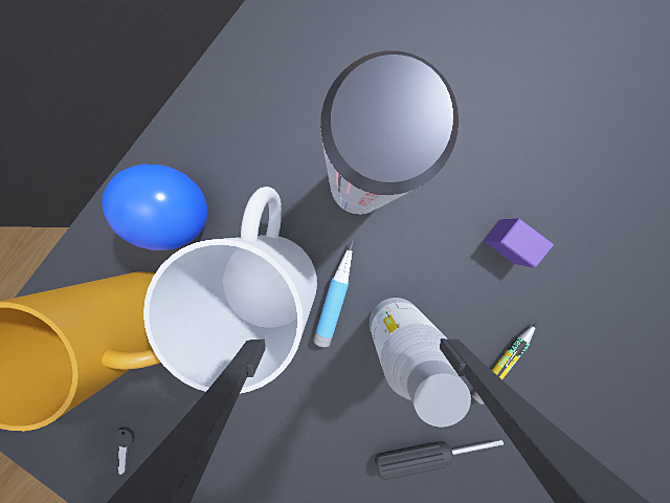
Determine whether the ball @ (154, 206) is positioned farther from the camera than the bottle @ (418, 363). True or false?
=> True.
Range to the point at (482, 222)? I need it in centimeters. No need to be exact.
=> Around 22cm.
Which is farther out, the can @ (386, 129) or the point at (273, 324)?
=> the point at (273, 324)
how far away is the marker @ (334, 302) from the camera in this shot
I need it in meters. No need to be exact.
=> Somewhere near 0.22m.
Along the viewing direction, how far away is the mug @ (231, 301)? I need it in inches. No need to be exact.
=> Roughly 9in.
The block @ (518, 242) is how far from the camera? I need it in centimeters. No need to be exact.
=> The depth is 20cm.
